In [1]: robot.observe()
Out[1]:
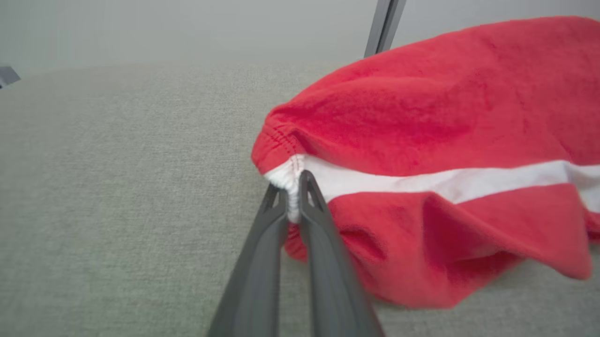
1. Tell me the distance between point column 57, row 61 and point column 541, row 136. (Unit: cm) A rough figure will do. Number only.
93
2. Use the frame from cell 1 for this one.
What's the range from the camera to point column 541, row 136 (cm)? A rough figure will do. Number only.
13
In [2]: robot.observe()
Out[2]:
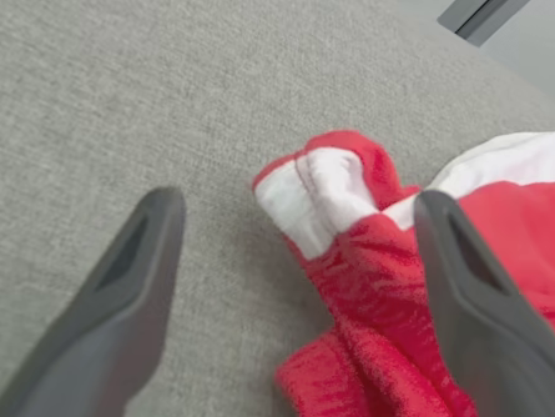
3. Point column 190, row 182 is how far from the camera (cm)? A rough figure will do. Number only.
17
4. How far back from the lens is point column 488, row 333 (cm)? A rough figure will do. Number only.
8
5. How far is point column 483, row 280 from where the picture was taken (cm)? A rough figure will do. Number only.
8
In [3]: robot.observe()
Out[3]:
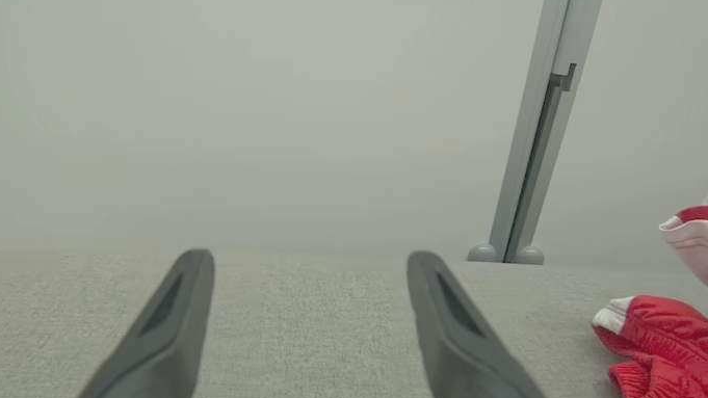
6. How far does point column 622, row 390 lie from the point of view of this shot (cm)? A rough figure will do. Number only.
27
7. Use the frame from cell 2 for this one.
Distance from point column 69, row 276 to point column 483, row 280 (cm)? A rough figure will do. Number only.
9
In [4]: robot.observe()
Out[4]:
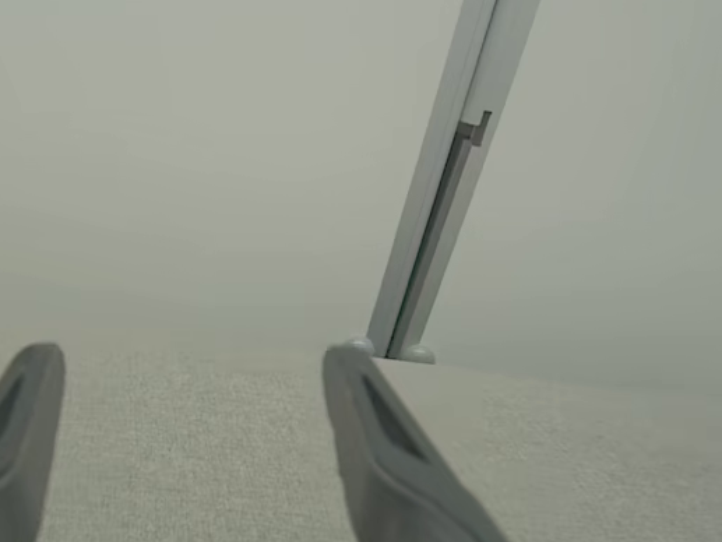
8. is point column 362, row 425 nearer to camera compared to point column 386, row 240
Yes.
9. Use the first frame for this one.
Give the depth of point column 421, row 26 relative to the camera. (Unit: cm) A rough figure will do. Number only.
54
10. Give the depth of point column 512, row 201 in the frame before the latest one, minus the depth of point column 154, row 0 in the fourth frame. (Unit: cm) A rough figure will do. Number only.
13
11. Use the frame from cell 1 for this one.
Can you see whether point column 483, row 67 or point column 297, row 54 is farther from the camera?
point column 297, row 54
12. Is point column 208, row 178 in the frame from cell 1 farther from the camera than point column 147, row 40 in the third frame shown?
No.
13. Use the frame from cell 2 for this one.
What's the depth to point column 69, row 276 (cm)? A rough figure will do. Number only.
14
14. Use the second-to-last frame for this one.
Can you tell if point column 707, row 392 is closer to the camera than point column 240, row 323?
Yes.
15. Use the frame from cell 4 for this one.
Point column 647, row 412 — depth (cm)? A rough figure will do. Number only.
50
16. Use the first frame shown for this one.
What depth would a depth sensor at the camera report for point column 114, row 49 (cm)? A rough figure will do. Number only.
55
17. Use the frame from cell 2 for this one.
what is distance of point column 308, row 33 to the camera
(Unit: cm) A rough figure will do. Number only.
25
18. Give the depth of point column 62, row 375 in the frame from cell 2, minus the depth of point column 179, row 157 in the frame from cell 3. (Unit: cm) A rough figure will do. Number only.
-62
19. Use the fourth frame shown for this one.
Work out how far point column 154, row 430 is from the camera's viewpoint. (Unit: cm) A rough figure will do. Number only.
32
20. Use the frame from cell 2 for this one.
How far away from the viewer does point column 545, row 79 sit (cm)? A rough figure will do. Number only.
69
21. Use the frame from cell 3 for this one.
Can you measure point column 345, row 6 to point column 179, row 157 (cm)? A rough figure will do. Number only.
29
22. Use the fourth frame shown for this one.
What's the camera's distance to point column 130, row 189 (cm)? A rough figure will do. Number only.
66
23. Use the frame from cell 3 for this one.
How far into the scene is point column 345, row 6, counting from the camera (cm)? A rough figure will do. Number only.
62
